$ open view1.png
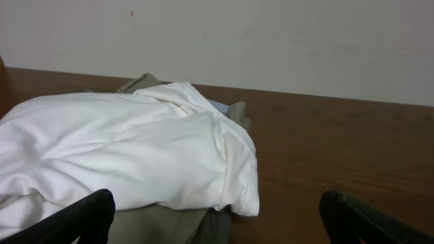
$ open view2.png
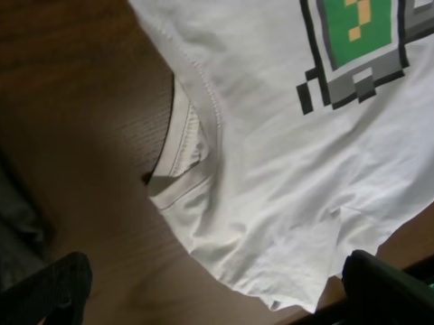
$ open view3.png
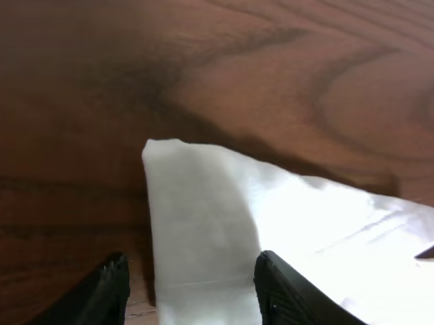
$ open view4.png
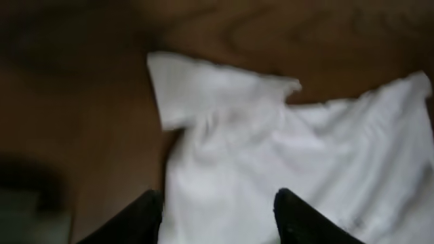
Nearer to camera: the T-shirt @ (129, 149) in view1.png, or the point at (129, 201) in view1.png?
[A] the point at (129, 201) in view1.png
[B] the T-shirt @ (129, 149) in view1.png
A
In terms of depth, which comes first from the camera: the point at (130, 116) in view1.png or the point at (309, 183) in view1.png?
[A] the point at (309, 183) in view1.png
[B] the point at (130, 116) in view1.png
B
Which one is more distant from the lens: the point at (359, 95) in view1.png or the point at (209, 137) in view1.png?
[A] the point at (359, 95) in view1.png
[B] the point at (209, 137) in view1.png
A
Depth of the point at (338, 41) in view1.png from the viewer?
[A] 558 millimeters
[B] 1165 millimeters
A
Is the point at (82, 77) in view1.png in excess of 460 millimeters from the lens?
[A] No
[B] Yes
B
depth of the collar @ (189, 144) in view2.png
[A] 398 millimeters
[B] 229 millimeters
B
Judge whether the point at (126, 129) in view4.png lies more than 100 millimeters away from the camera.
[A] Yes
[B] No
A
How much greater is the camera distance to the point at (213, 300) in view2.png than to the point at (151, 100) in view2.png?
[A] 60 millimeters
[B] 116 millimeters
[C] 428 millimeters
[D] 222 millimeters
B
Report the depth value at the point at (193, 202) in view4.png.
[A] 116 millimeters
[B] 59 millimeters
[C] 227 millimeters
C
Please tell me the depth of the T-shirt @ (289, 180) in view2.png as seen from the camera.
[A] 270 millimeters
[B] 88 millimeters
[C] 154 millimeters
A
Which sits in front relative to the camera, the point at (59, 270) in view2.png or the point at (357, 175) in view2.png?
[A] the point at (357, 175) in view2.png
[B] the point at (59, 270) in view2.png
B
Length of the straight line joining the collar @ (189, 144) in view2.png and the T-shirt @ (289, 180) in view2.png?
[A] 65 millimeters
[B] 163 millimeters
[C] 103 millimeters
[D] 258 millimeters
C
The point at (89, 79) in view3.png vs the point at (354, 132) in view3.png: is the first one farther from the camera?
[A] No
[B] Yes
A
